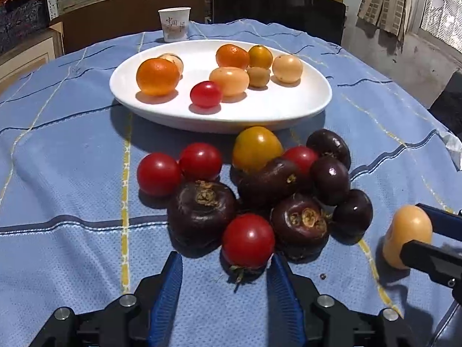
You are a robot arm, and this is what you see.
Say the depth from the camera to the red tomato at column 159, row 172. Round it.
14 centimetres
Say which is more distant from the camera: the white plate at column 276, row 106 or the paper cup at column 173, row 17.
the paper cup
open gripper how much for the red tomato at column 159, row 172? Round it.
3 centimetres
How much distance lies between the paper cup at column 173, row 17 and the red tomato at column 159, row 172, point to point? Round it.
44 centimetres
